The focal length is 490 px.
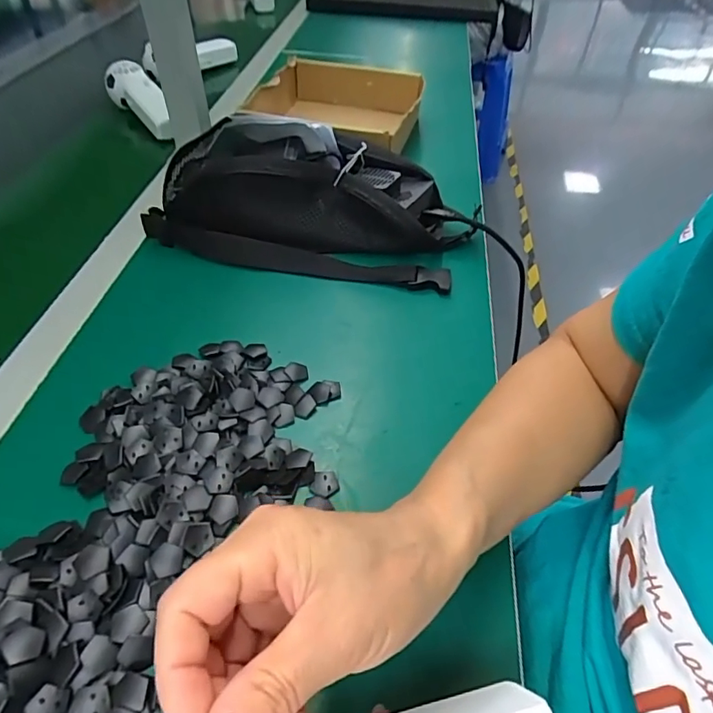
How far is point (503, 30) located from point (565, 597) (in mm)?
2175

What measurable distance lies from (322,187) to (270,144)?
7.5 cm

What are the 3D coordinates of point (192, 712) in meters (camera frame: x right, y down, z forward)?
(-0.050, 0.109, 0.151)

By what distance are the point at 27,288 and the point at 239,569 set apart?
987 mm

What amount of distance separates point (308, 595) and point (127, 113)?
782 millimetres

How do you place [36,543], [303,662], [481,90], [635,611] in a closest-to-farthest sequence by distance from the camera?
1. [303,662]
2. [635,611]
3. [36,543]
4. [481,90]

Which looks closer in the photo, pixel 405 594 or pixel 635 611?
pixel 405 594

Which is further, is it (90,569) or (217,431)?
(217,431)

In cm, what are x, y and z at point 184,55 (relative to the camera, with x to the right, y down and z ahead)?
(-20.1, -35.2, 57.8)

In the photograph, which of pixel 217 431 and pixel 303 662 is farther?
pixel 217 431

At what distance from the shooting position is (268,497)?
31.4cm

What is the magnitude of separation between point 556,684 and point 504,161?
240.0cm

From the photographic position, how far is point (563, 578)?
0.315m

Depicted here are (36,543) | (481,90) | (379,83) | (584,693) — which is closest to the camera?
(584,693)

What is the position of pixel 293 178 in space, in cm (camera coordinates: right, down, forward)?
(-5.9, -16.6, 46.0)

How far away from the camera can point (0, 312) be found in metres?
0.978

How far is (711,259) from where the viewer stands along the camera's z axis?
0.205 metres

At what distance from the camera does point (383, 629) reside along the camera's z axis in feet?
0.549

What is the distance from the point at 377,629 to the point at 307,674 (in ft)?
0.086

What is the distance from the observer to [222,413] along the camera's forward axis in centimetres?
35.4

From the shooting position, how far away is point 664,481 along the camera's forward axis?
0.724 ft

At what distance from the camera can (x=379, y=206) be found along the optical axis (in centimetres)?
45.7

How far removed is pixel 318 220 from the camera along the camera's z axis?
1.571 ft
